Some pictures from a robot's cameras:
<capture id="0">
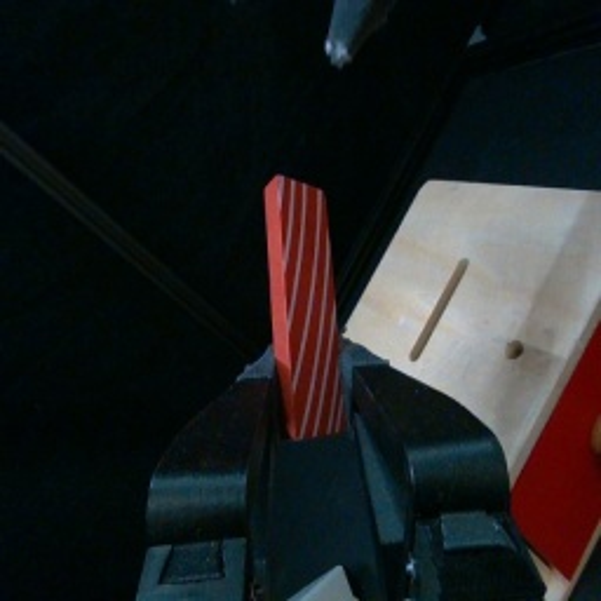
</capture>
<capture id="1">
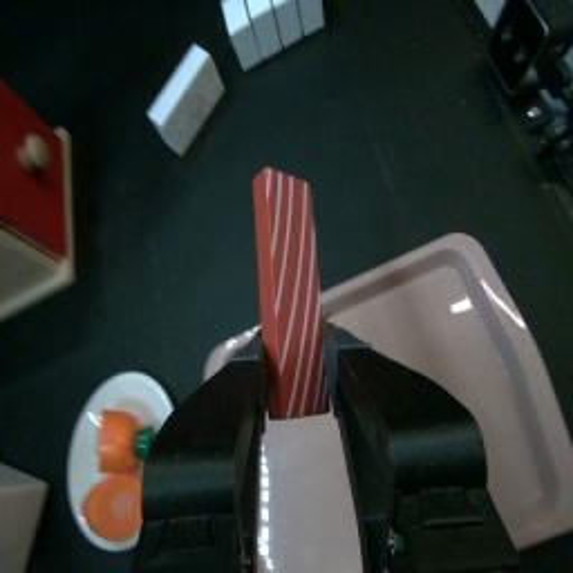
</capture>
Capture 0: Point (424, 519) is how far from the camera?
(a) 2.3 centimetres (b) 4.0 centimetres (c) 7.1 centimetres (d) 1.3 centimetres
c
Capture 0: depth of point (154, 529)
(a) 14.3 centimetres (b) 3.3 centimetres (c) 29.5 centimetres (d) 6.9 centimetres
d
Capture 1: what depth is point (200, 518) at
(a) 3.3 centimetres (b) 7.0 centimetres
b
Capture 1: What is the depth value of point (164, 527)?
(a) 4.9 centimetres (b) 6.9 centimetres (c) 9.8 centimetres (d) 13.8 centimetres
b
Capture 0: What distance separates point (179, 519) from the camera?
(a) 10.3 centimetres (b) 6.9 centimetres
b
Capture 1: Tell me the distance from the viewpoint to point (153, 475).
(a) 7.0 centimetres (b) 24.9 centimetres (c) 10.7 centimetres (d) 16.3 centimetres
a
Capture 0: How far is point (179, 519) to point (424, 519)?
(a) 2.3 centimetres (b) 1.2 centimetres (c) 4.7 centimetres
c
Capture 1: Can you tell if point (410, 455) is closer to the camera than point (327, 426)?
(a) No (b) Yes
b
